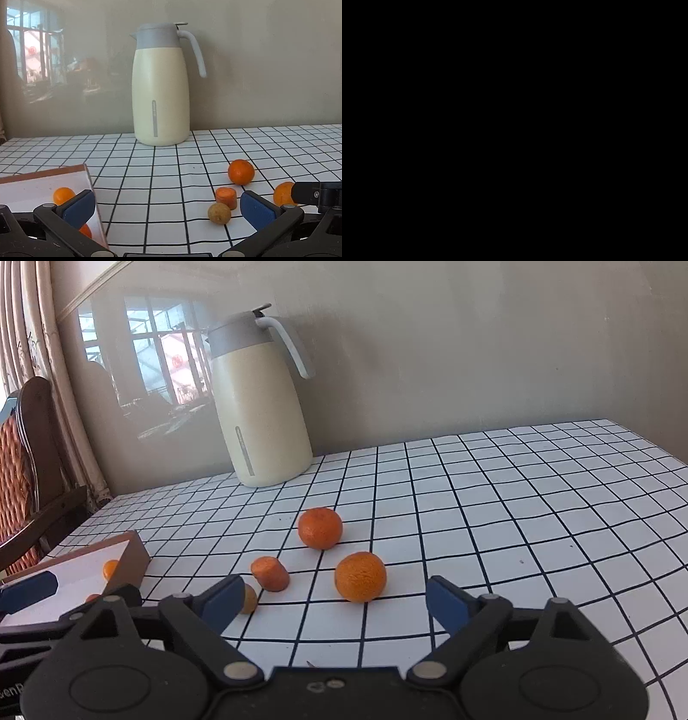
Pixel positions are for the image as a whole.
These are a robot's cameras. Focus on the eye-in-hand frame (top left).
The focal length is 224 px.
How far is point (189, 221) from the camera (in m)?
0.26
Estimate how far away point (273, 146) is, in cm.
46.8
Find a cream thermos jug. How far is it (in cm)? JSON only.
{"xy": [161, 90], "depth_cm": 46.0}
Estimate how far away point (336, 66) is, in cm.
56.4
